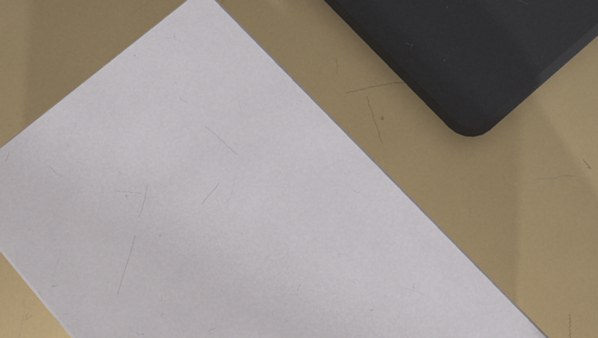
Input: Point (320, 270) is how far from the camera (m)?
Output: It's roughly 0.202 m from the lens.
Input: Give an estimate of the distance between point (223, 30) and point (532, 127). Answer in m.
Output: Roughly 0.110 m in a straight line.
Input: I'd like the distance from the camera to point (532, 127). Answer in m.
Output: I'd estimate 0.270 m.
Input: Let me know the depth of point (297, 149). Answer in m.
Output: That's 0.211 m.
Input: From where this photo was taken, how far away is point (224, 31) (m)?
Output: Roughly 0.220 m from the viewpoint.
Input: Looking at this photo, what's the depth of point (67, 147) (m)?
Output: Its depth is about 0.211 m.
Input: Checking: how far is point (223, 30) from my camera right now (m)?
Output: Maybe 0.220 m.
